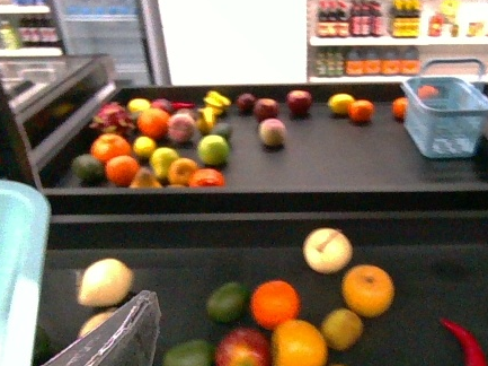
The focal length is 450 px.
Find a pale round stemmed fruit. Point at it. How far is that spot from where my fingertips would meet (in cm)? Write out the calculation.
Where the fingertips would meet: pixel (346, 309), depth ≈ 10.0 cm
Pale round stemmed fruit: pixel (328, 251), depth ≈ 90.5 cm
Ahead = object depth − fingertip depth = 90.5 − 10.0 = 80.5 cm
Right of the fingertips ≈ 2.7 cm
Down from the fingertips ≈ 6.3 cm
Straight-line distance = √(ahead² + right² + down²) = √(80.5² + 2.7² + 6.3²) = 80.8 cm
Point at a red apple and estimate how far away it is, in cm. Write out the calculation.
Pixel: (242, 357)
Edge pixels: (215, 357), (271, 357)
Apparent size = 271 − 215 = 56 px
Real size ≈ 8.4 cm
Distance = focal length × real size ÷ apparent size = 450 × 8.4 ÷ 56 = 67.5 cm
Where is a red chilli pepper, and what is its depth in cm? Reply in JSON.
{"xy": [473, 364], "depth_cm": 70.6}
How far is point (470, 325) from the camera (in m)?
0.807
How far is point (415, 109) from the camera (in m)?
1.493
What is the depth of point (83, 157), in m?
1.290
